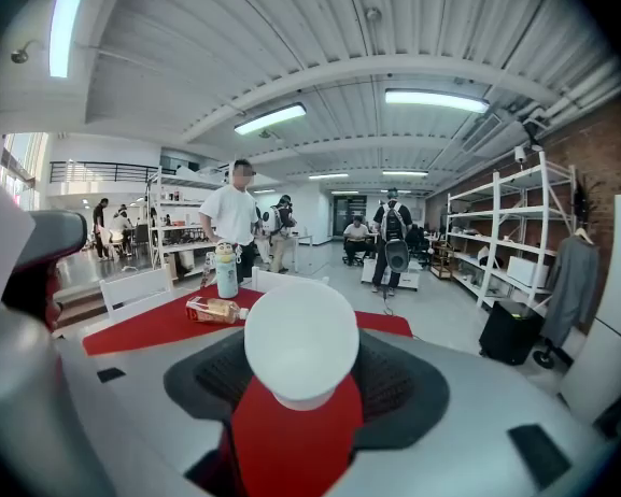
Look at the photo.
- Work out whether pixel (338, 190) or pixel (342, 393) is the more distant one.
- pixel (338, 190)
- Which lies at the greater depth: pixel (291, 278) or pixel (311, 148)?
- pixel (311, 148)
- how far away is pixel (192, 273) from the camera in this shot
Measure in millimeters.
- 2465 millimetres
- Give the depth of pixel (201, 293) relative to the camera. Measure in millimeters.
- 577 millimetres
- How far is pixel (291, 278) located from pixel (338, 190), in millimeters?
- 5356 millimetres
- What's the distance between pixel (342, 393) and pixel (311, 148), in millimeters?
- 4073 millimetres
- Can you estimate how far pixel (201, 293) is from pixel (200, 294), in millimeters?
- 10 millimetres
